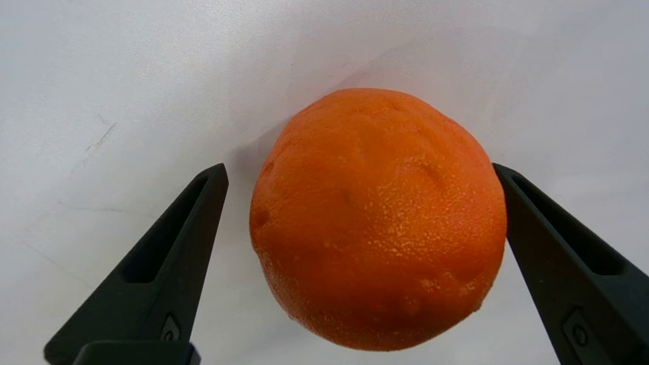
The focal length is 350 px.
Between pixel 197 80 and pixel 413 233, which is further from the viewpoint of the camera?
pixel 197 80

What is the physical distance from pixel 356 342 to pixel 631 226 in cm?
16.7

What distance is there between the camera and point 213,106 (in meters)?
0.130

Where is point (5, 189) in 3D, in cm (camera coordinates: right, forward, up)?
(-12.9, 14.3, -0.3)

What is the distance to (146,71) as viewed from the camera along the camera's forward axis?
0.124 meters

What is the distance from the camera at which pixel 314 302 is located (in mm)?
75

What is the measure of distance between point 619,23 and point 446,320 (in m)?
0.125

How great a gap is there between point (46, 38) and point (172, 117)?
0.045 metres

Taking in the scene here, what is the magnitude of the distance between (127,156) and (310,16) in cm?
8.9

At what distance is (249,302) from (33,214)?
0.331ft

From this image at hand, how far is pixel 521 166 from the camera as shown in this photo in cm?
14.4

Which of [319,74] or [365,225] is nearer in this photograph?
[365,225]

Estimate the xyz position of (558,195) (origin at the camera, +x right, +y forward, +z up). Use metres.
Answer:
(0.106, 0.151, -0.006)

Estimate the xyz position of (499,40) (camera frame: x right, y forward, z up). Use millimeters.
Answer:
(63, 122, 51)

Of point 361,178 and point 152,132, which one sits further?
point 152,132

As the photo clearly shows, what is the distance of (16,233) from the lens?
0.152m

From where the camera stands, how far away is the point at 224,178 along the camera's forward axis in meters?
0.127

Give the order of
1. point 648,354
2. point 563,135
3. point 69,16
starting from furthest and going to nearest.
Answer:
point 563,135
point 69,16
point 648,354

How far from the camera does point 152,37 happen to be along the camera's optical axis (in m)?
0.119

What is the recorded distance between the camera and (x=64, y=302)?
171 millimetres

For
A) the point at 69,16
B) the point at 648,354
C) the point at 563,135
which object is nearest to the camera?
the point at 648,354

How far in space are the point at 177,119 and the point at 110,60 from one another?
0.029 m

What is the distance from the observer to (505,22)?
119 mm
